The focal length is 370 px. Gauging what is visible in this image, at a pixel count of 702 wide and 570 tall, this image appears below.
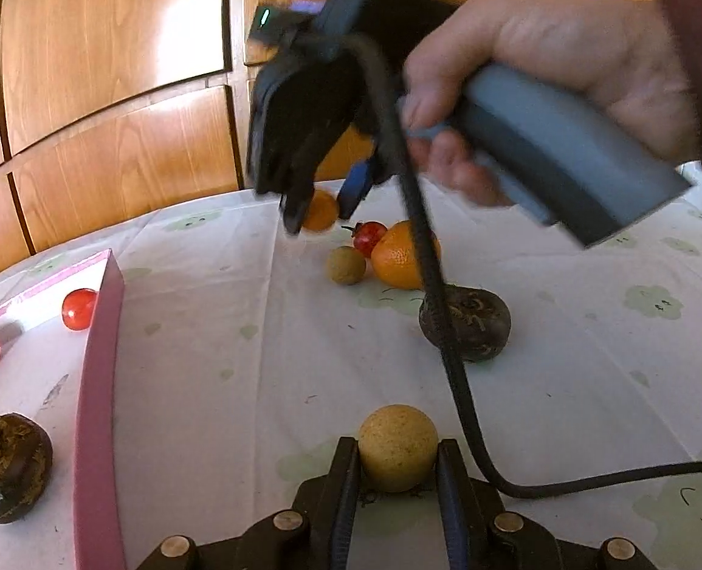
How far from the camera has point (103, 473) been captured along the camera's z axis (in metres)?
0.099

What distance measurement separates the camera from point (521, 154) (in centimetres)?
10.3

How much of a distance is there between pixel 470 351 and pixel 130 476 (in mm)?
147

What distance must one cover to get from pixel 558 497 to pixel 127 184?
545 mm

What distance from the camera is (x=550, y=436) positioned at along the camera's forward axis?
117mm

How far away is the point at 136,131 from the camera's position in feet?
1.318

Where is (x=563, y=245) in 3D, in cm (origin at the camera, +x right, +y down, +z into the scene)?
(17.2, -3.9, 27.2)

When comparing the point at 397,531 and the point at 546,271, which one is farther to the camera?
the point at 546,271

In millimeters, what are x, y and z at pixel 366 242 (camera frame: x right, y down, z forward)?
(10, -29, 248)

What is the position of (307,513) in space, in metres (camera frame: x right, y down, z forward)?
(-0.012, 0.053, 0.076)

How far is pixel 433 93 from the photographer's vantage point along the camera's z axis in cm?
11.0

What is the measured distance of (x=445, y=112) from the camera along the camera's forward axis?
0.376 ft

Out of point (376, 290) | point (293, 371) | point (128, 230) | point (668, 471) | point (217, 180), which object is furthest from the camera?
point (217, 180)

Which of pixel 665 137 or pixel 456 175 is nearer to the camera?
pixel 665 137

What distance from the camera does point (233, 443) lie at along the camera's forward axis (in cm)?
12.6

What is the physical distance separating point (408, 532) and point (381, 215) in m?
0.274

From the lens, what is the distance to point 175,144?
16.64 inches

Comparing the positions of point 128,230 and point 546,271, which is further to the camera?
point 128,230

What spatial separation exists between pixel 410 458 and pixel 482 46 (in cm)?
12.6

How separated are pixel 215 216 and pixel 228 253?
0.360ft

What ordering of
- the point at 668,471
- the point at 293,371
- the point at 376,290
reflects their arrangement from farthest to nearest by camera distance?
the point at 376,290 > the point at 293,371 > the point at 668,471

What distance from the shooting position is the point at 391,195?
37.8cm

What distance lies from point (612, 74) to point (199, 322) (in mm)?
214
